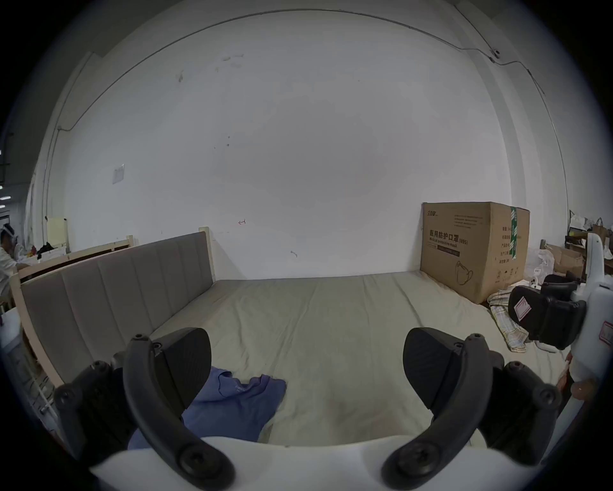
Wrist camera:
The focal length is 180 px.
Point column 321, row 143 is how far from the camera (cm)?
104 cm

Which sits further from the lens, point column 194, row 378 or point column 185, row 188?
point column 185, row 188

Estimate the camera's range to point column 280, row 185. Answer in cm.
109 cm

Tell me the distance between the camera and point column 282, row 178. Answer in cm.
108 cm

the depth at point column 159, row 180 (cm)?
106 cm

Depth estimate for point column 227, row 226, please. Answer in cm.
113 cm

How far apart are point column 194, row 378 and point column 282, row 178 in real space, point to point (cm)?
114 cm

